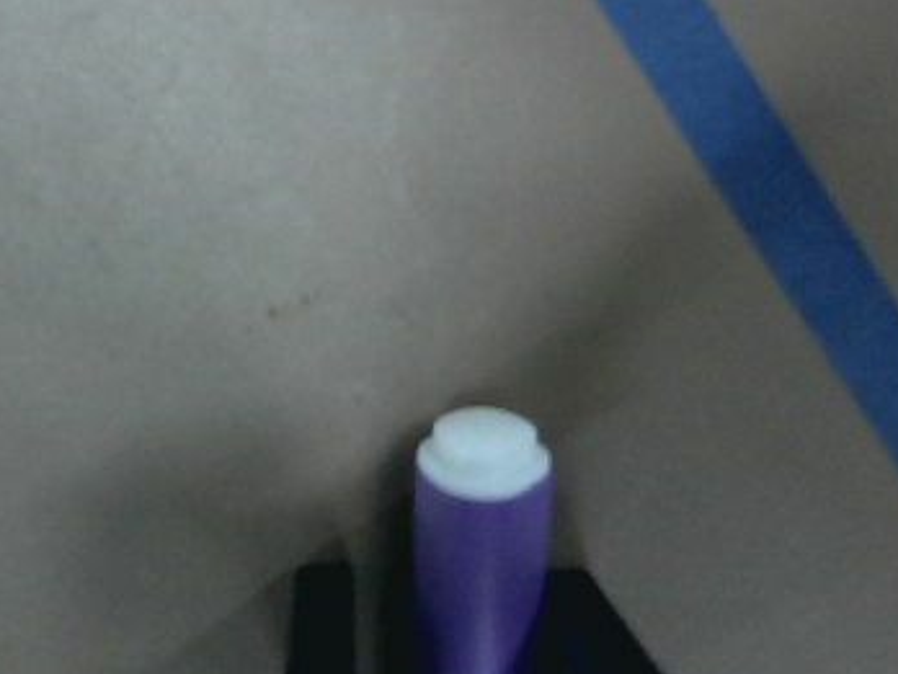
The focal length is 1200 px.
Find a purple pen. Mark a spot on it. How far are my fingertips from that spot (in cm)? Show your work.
Where the fingertips would meet: at (450, 635), depth: about 16.0 cm
Purple pen: at (481, 466), depth: about 13.8 cm
Ahead = object depth - fingertip depth = 13.8 - 16.0 = -2.2 cm
Right of the fingertips: about 0.2 cm
Down from the fingertips: about -2.8 cm
Straight-line distance = sqrt(ahead^2 + right^2 + down^2) = sqrt((-2.2)^2 + 0.2^2 + (-2.8)^2) = 3.6 cm
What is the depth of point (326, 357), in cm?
14.7
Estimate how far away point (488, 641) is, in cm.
14.1
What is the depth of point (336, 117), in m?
0.140
